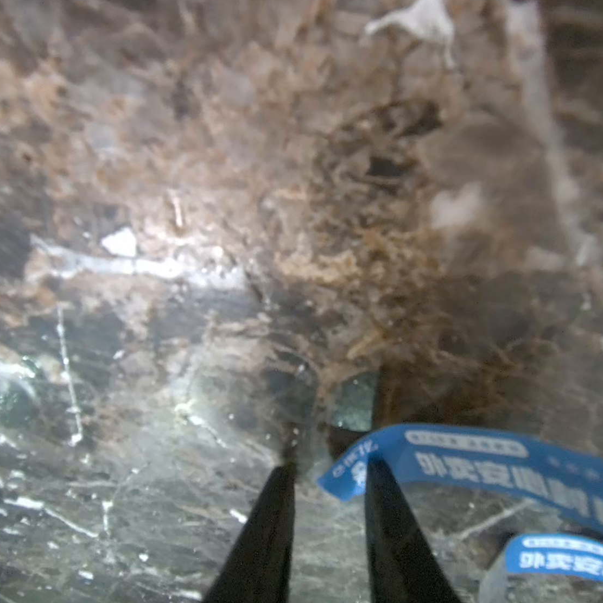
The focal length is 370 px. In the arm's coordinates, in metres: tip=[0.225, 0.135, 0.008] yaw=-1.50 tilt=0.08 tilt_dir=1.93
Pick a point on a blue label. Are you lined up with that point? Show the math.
Blue label: pixel (535, 553)
Spot straight below the gripper: (331, 482)
Gap right in the picture ≈ 0.058 m
Gap up in the picture ≈ -0.025 m
Picture right, in the arm's axes = (cos(yaw), sin(yaw)) = (cos(-1.50), sin(-1.50)) = (0.071, -0.997)
Picture up, in the arm's axes = (-sin(yaw), cos(yaw)) = (0.997, 0.071)
Move = gap right × picture right + gap up × picture up = 0.058 × (0.071, -0.997) + (-0.025) × (0.997, 0.071) = (-0.021, -0.060) m
Target = tip + move = (0.225, 0.135) + (-0.021, -0.060) = (0.204, 0.075) m
Distance to move = √((-0.021)² + (-0.060)²) = 0.064 m
Lined up (within 0.02 m)? 0.064 ≥ 0.02, so no
